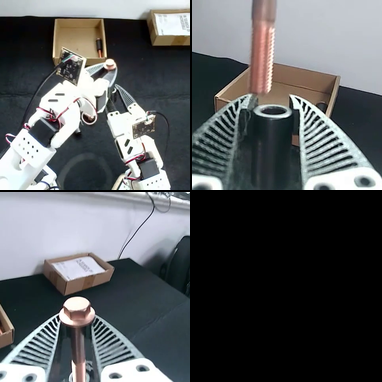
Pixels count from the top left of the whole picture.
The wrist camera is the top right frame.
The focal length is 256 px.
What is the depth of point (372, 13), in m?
0.436
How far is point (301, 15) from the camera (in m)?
0.488
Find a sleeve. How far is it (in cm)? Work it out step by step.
Location: (271, 151)
Edge pixels: (251, 147), (290, 147)
Apparent size = 290 − 251 = 39 px
Physical size ≈ 1.8 cm
Distance = focal length × physical size ÷ apparent size = 256 × 1.8 ÷ 39 = 11.8 cm
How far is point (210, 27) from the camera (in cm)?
57.8
